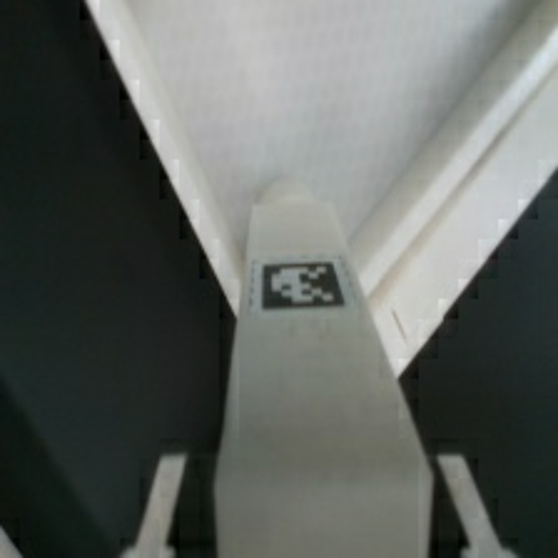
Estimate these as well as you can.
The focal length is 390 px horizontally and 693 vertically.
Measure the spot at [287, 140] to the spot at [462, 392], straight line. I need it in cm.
About 11.9cm.
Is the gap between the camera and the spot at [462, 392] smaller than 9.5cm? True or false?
False
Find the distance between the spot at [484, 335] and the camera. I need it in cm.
It's 20.3cm away.
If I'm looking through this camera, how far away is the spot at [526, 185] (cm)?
It's 16.1cm away.
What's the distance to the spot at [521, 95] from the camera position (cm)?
Its depth is about 15.6cm.
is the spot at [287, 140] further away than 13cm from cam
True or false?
True
